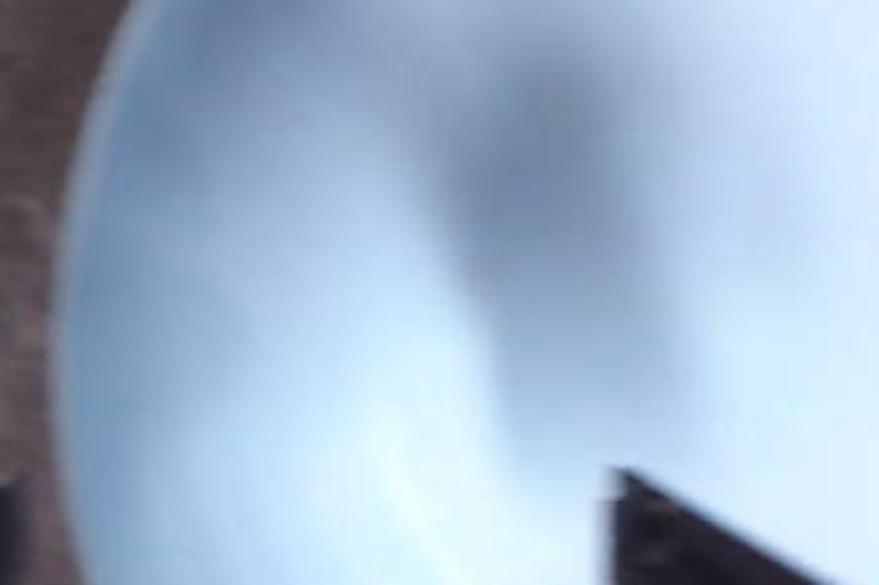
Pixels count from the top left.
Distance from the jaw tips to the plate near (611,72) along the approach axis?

6.0 centimeters or so.

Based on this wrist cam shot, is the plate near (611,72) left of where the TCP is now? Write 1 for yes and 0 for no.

0

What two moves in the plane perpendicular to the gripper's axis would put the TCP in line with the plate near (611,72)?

It's 4.5 centimeters to the right and 3.9 centimeters up.

